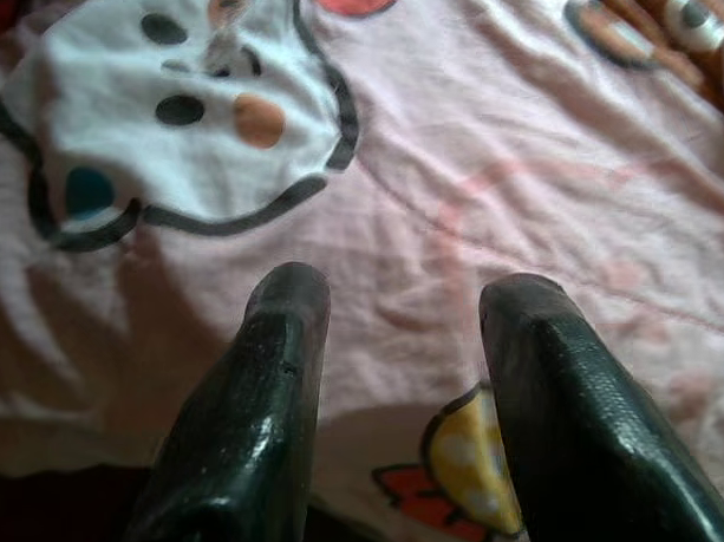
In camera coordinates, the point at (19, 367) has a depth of 21.7cm.
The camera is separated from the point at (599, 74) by 28.1cm.
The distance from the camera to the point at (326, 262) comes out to 20.7cm.
